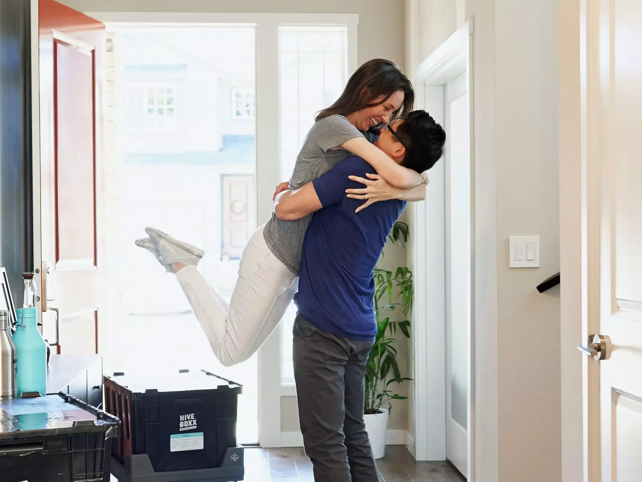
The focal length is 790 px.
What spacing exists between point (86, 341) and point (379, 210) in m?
2.31

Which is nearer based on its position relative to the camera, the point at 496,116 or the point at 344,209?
the point at 344,209

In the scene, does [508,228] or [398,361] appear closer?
[508,228]

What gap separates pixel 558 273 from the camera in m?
2.79

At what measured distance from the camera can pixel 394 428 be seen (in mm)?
4434

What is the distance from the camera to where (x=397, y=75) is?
242cm

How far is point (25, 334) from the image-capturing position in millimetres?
2380

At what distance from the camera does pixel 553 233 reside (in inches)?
111

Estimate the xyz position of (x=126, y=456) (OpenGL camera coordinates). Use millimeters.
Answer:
(-807, -891, -3270)

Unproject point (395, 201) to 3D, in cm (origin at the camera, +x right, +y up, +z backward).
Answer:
(22, 12, -236)

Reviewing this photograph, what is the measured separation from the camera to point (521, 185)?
279cm

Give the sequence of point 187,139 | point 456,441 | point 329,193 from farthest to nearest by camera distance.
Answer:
point 187,139 > point 456,441 > point 329,193

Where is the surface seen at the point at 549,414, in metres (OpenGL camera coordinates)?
(0.82, -0.62, -2.79)

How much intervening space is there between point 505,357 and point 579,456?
2.71 ft

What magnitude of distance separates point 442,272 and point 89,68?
2135mm

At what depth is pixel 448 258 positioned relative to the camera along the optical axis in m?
4.09

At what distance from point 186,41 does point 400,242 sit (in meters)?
5.28

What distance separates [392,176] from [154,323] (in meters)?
6.55

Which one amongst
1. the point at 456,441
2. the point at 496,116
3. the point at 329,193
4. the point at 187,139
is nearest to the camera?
the point at 329,193

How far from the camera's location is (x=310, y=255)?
240 centimetres

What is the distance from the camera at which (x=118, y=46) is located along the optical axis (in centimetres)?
516

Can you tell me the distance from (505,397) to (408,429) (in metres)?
1.66

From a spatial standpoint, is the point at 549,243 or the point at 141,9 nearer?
the point at 549,243
